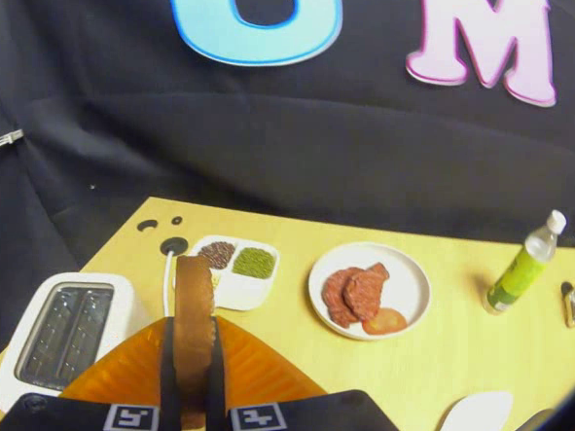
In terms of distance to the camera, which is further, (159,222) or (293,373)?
(159,222)

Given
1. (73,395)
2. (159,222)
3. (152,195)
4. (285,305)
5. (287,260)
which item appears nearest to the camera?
(73,395)

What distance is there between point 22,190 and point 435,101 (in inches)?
37.27

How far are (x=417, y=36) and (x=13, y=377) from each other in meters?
0.73

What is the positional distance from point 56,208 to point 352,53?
0.81m

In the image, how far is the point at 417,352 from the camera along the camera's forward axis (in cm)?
40.1

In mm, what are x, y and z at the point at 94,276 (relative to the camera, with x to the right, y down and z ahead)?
(-199, 80, 288)

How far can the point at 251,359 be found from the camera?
10.8 cm

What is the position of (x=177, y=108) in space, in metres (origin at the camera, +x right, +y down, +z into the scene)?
(-0.207, -0.242, 0.565)

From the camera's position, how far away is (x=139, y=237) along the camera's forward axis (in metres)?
0.57

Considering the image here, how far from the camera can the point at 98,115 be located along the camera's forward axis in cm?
58.3

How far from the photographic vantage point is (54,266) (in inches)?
26.88

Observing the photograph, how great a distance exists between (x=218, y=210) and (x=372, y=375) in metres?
0.47

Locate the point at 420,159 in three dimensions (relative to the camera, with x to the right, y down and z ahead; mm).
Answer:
(264, -116, 574)

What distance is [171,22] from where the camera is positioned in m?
0.44

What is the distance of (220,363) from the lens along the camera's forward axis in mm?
102

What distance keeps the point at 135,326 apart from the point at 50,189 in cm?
63.1

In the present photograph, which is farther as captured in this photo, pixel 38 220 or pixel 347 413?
pixel 38 220

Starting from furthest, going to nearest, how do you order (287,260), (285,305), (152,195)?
(152,195) → (287,260) → (285,305)

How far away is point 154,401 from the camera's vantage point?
0.240 ft

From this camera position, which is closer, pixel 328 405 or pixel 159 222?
pixel 328 405

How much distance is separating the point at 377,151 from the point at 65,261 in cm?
83.8

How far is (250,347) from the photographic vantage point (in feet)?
0.38
